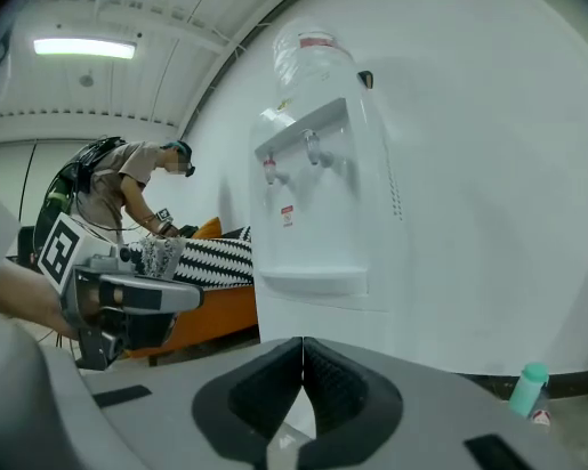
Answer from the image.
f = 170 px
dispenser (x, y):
(320, 223)
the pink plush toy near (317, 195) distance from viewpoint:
No pink plush toy visible
